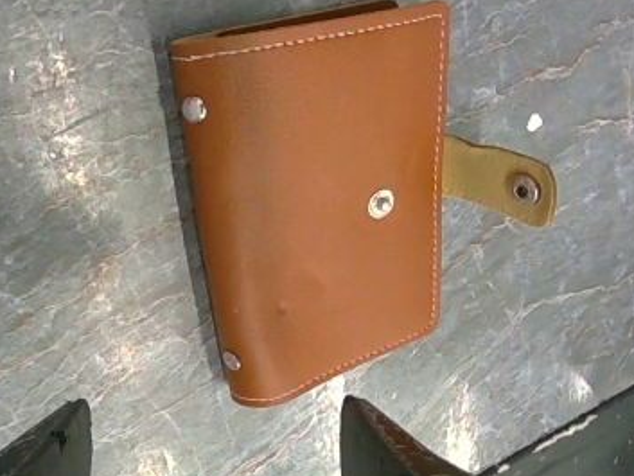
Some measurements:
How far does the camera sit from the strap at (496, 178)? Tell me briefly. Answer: Approximately 21.5 centimetres.
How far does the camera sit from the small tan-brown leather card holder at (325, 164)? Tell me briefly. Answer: Approximately 19.1 centimetres.
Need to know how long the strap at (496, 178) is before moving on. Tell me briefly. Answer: Estimated 3.5 centimetres.
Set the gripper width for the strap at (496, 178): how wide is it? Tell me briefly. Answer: 1.9 centimetres wide.
